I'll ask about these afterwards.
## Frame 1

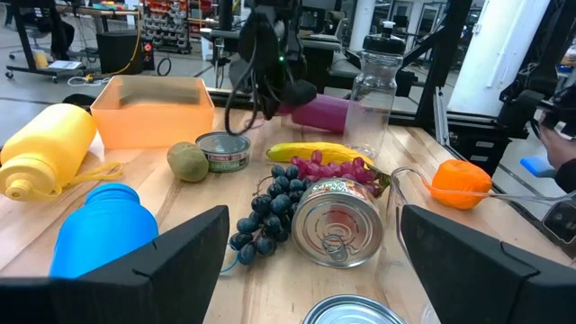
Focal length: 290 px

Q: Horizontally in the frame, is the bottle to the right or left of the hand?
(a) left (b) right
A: (b)
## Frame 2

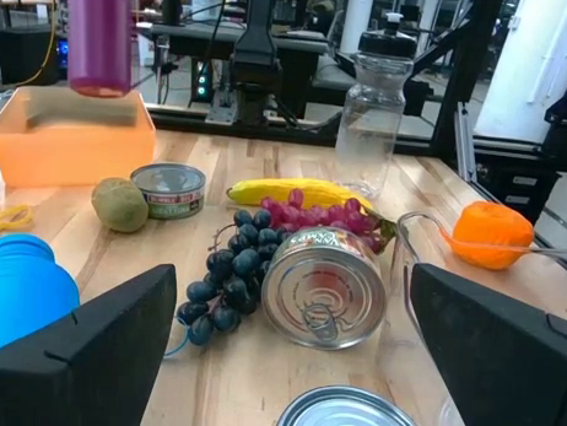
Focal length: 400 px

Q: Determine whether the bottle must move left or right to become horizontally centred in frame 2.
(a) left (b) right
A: (b)
